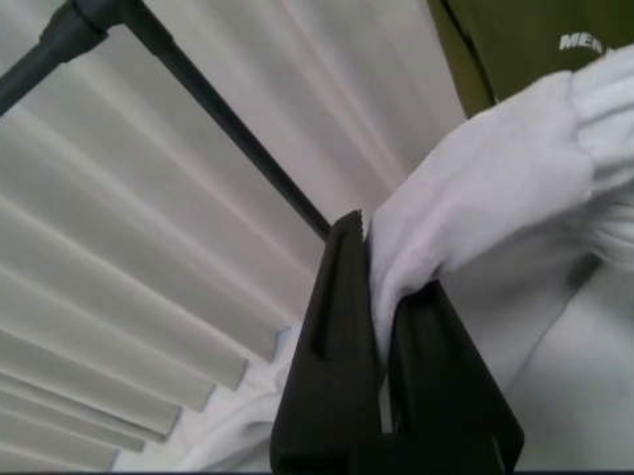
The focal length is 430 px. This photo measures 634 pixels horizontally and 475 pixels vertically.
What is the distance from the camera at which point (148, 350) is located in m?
1.357

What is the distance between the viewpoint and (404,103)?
41.54 inches

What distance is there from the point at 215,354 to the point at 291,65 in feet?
3.228

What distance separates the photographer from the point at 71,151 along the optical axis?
89.2 centimetres

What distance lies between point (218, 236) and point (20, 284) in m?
0.487

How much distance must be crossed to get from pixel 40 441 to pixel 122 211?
95.2 centimetres

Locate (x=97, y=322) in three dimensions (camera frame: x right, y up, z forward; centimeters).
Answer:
(-62.9, -24.3, 122.8)

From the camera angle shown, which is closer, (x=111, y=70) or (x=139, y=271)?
(x=111, y=70)

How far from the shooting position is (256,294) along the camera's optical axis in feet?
4.476

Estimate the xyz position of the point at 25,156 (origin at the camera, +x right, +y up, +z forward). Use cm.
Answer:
(-59.0, 16.4, 87.3)

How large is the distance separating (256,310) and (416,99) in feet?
2.676

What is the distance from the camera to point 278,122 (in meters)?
1.011

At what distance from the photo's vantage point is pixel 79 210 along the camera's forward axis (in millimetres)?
1007

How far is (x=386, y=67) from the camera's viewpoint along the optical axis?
0.984m

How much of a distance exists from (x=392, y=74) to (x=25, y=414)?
1.477 m

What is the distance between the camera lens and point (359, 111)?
1.023 meters

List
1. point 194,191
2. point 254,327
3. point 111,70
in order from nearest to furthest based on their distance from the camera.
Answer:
point 111,70, point 194,191, point 254,327

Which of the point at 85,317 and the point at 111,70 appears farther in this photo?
the point at 85,317

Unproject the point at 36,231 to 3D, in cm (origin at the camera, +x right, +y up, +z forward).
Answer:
(-64.3, 1.4, 98.7)

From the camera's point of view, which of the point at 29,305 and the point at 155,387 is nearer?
the point at 29,305

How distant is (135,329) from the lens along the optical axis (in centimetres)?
129.0

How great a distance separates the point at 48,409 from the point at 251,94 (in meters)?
1.181

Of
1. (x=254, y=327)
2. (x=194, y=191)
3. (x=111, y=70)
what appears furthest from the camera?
(x=254, y=327)
